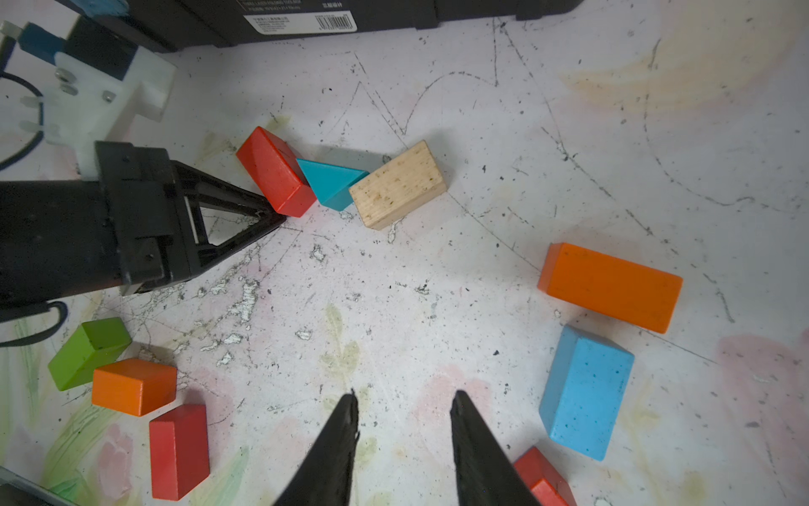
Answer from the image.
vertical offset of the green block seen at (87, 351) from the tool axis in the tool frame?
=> For the arm to point straight at the green block seen at (87, 351), its up/down shift in the gripper frame is 102 millimetres down.
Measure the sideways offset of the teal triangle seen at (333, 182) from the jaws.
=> It's 48 millimetres left.
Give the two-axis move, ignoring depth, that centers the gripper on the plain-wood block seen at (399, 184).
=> It needs 3 millimetres left and 40 millimetres up.
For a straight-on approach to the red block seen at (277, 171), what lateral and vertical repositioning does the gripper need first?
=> Move 93 millimetres left and 42 millimetres up.
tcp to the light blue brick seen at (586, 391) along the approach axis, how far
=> 46 millimetres in the pointing direction.
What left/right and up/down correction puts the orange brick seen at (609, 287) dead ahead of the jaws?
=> About 113 millimetres right and 1 millimetre up.
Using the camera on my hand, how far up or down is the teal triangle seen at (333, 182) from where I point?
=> Estimate: 38 millimetres up.
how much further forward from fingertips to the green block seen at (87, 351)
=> About 124 millimetres along the axis.
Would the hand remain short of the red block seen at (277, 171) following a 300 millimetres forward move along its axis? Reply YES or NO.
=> NO.
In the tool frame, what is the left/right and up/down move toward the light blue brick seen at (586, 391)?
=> The gripper should go 102 millimetres right and 48 millimetres down.
